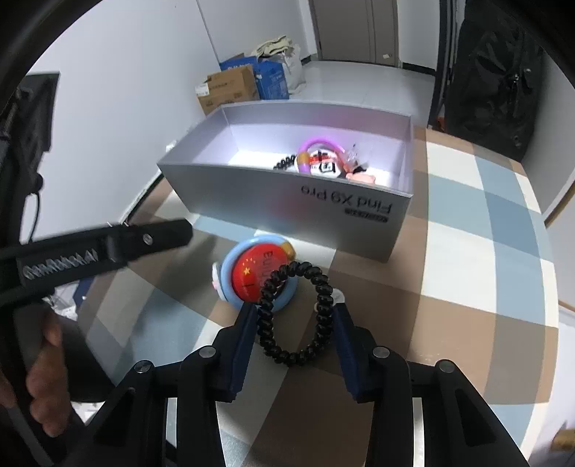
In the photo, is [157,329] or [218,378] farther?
[157,329]

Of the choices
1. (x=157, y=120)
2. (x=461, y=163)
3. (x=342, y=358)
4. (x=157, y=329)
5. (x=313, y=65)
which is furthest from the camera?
(x=313, y=65)

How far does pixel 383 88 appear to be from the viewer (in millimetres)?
1238

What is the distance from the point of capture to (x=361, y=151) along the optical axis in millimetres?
181

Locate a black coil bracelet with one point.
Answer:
[322, 289]

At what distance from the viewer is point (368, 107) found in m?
0.147

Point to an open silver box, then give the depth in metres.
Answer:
(289, 193), 0.125 metres

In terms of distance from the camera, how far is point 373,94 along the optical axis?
118.6cm

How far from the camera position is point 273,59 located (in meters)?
1.054

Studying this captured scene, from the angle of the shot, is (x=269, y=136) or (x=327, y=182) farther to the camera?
(x=269, y=136)

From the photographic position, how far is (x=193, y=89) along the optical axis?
0.911 m

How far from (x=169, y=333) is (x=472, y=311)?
0.685 ft

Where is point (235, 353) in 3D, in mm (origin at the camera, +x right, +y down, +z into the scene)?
(-20, 44, 74)

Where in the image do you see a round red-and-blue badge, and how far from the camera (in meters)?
(253, 278), 0.136 meters

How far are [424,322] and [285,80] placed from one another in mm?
1429

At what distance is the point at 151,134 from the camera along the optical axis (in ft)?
2.663

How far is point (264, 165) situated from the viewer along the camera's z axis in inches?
8.54

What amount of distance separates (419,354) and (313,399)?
65mm

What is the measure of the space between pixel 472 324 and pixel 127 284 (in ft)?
0.903

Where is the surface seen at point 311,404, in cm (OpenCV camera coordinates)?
(1.2, 9.2, 9.6)
